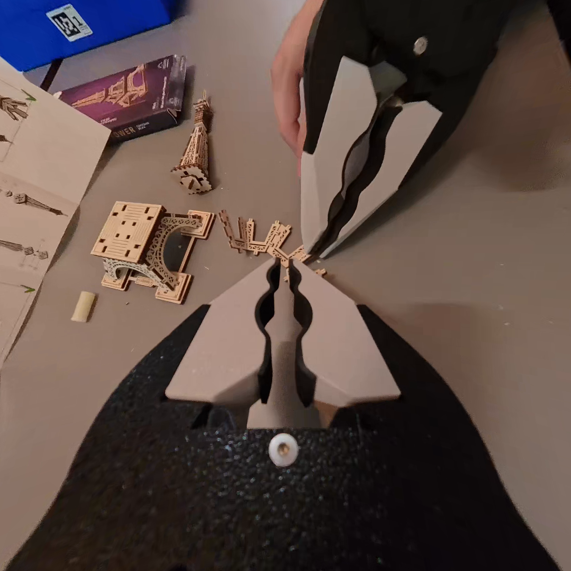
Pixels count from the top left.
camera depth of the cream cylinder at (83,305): 20.2 cm
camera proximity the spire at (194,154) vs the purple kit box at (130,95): the spire
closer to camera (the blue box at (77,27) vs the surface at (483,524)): the surface at (483,524)
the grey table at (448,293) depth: 15.5 cm
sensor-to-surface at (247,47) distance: 27.6 cm
